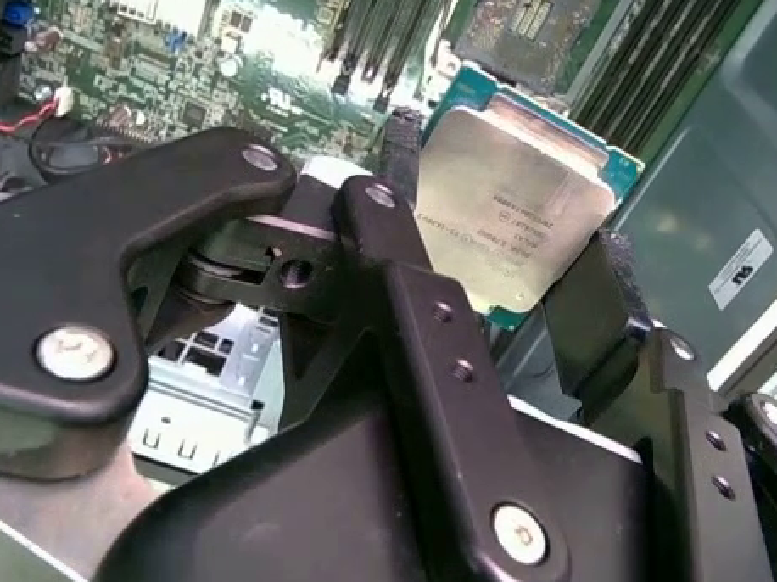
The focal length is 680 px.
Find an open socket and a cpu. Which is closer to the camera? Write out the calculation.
Open socket: pixel (533, 5), depth: about 30.3 cm
Cpu: pixel (516, 209), depth: about 14.3 cm
Compare the depths: 14.3 < 30.3
Closer to the camera: cpu
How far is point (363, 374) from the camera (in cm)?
8.9
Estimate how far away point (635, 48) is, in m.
0.312
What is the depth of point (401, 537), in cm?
6.4
